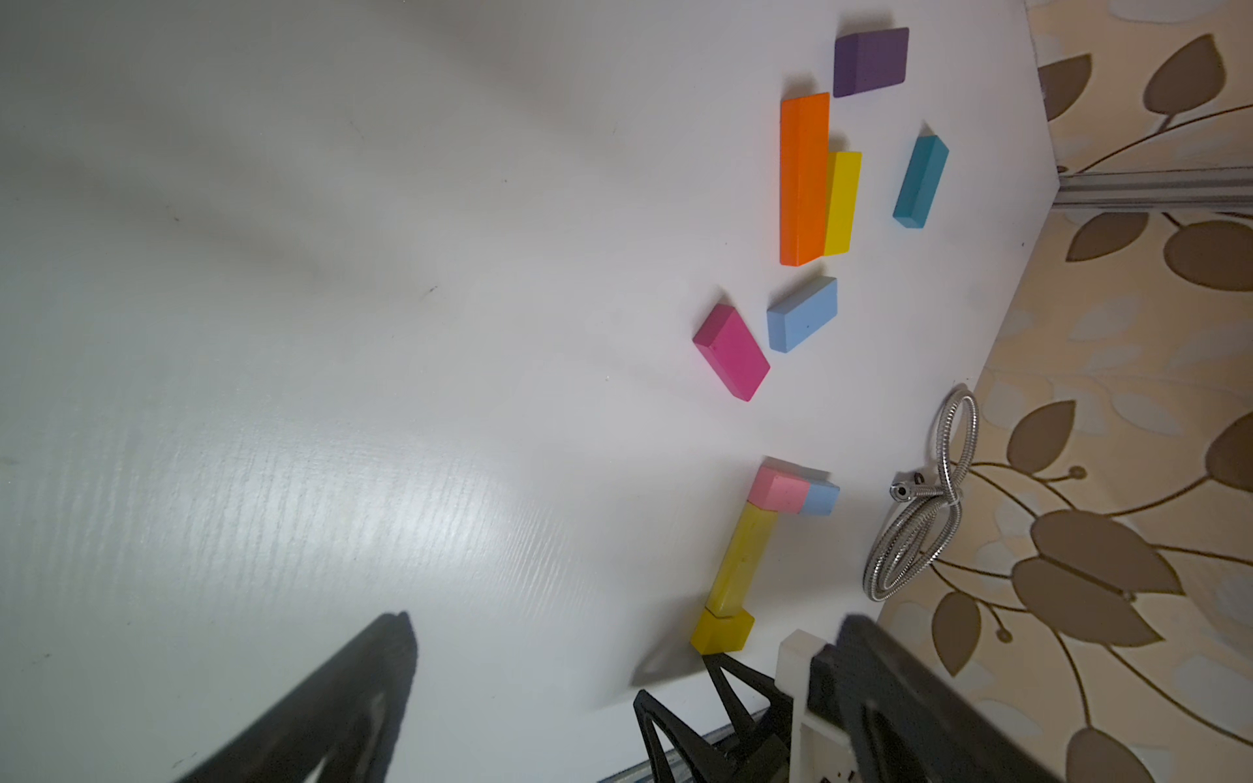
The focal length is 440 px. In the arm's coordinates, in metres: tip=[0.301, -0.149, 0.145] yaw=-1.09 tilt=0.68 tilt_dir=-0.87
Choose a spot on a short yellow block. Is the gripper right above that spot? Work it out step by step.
Short yellow block: pixel (722, 630)
Going straight down, the gripper lands at: (442, 432)
Gap right in the image: about 0.187 m
Gap up in the image: about -0.212 m
Image right, in the arm's axes = (cos(yaw), sin(yaw)) = (cos(-1.09), sin(-1.09)) = (0.462, -0.887)
Image up, in the arm's axes = (-sin(yaw), cos(yaw)) = (0.887, 0.462)
Move = gap right * image right + gap up * image up = 0.187 * (0.462, -0.887) + (-0.212) * (0.887, 0.462) = (-0.102, -0.264) m
Target = tip + move = (0.301, -0.149) + (-0.102, -0.264) = (0.199, -0.413) m
Length of the move = sqrt((-0.102)^2 + (-0.264)^2) = 0.283 m
Lined up (within 0.02 m)? 0.283 >= 0.02, so no
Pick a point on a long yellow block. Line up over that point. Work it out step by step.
Long yellow block: pixel (739, 560)
Going straight down, the gripper lands at: (442, 432)
Gap right in the image: about 0.201 m
Gap up in the image: about -0.153 m
Image right, in the arm's axes = (cos(yaw), sin(yaw)) = (cos(-1.09), sin(-1.09)) = (0.462, -0.887)
Image up, in the arm's axes = (-sin(yaw), cos(yaw)) = (0.887, 0.462)
Move = gap right * image right + gap up * image up = 0.201 * (0.462, -0.887) + (-0.153) * (0.887, 0.462) = (-0.043, -0.249) m
Target = tip + move = (0.301, -0.149) + (-0.043, -0.249) = (0.258, -0.398) m
Length of the move = sqrt((-0.043)^2 + (-0.249)^2) = 0.253 m
Lined up before the move (within 0.02 m)? 0.253 >= 0.02, so no
